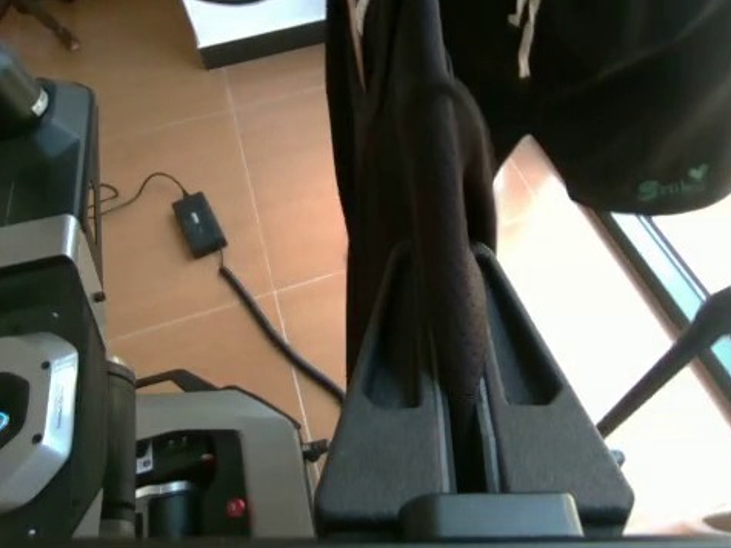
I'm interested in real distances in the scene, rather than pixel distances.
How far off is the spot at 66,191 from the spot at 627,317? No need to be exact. 4 feet
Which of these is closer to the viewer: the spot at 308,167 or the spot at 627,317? the spot at 627,317
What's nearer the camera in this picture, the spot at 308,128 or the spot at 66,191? the spot at 66,191
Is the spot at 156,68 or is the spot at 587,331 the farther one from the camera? the spot at 156,68
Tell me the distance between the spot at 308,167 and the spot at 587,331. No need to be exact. 3 feet
